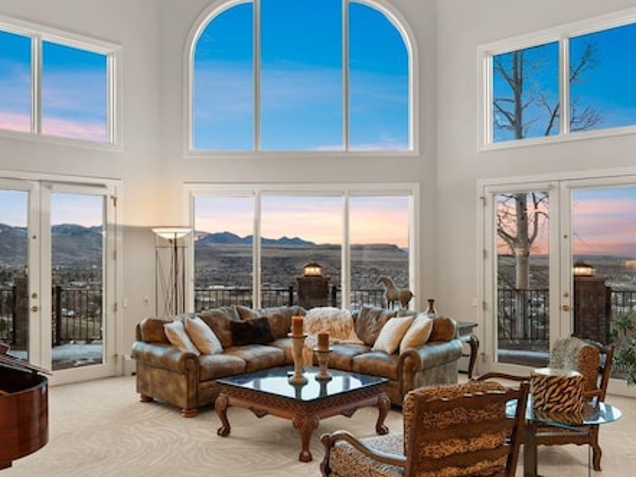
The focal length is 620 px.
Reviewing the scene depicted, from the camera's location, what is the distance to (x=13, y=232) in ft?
24.1

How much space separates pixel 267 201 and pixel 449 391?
20.3ft

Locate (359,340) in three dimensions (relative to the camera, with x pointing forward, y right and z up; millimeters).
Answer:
(7520, 508, -1249)

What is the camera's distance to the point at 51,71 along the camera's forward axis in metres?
7.87

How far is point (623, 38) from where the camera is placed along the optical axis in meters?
7.41

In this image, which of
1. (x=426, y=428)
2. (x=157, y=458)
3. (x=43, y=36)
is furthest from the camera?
(x=43, y=36)

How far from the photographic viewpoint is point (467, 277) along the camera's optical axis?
8584mm

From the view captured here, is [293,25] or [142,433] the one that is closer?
[142,433]

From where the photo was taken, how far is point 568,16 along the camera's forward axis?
775 centimetres

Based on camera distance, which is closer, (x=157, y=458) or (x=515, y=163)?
(x=157, y=458)

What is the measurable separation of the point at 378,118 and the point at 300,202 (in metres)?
1.66

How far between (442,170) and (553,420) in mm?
5506

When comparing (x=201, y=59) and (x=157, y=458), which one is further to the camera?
(x=201, y=59)

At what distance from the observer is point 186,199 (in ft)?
29.0

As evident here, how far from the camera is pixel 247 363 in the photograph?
6616 mm

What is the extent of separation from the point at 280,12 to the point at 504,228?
446cm

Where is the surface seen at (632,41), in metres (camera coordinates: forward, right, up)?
(7.33, 3.68, 2.32)

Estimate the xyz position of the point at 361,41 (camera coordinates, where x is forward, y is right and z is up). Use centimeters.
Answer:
(901, 63, 288)

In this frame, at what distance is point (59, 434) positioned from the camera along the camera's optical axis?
18.3 feet

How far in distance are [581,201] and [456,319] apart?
2312 mm

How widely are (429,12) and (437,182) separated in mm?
2456

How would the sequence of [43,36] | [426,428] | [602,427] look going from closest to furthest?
1. [426,428]
2. [602,427]
3. [43,36]

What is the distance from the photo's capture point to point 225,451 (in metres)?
5.11
